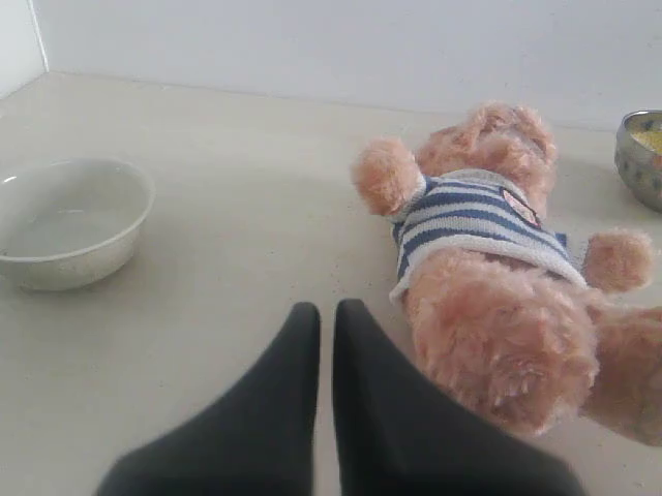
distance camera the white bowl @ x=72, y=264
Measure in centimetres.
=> 32.5 cm
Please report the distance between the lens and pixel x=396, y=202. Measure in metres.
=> 0.320 m
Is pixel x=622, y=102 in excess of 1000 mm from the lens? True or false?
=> False
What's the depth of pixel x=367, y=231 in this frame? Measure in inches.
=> 17.3 in
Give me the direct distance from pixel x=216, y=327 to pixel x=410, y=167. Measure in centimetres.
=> 16.6 cm
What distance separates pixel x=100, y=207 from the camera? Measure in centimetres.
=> 41.7 cm
